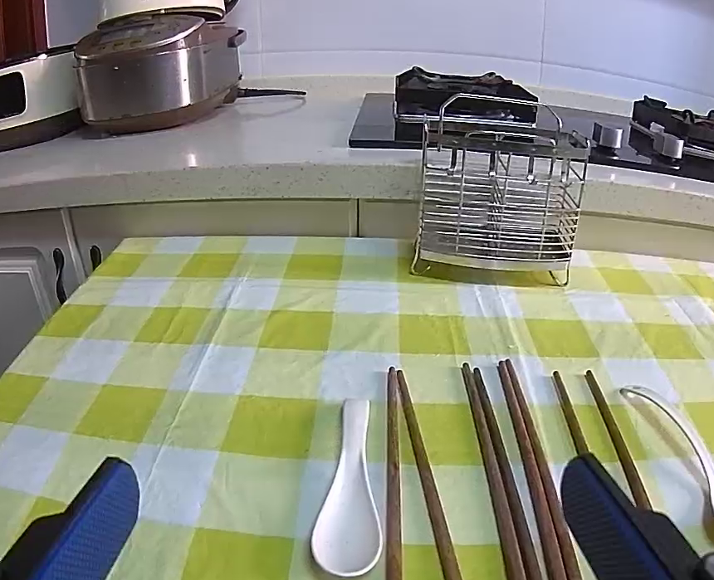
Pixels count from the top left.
**Question:** What's the camera's distance to the point at 360,143? I need it in cm.
**Answer:** approx. 59.3 centimetres

**Question:** Find a gas hob. Give the pixel, then the depth in cm.
**Answer:** 601,130, 60.1 centimetres

**Question:** Give the depth of the point at 92,365 relative to the camera. I need it in cm.
**Answer:** approx. 38.2 centimetres

**Question:** Estimate depth: the green-and-white checked tablecloth at 218,403. I need it in cm.
**Answer:** approx. 34.7 centimetres

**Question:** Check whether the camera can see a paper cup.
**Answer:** no

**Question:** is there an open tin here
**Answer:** no

**Question:** distance from the point at 363,553 to the white counter at 187,162? I need it in cm.
**Answer:** approx. 47.9 centimetres

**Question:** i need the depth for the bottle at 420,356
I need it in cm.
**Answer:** not found

**Question:** Give a pixel on a small white spoon, and its distance along the optical axis in cm.
**Answer:** 347,504, 26.2 centimetres

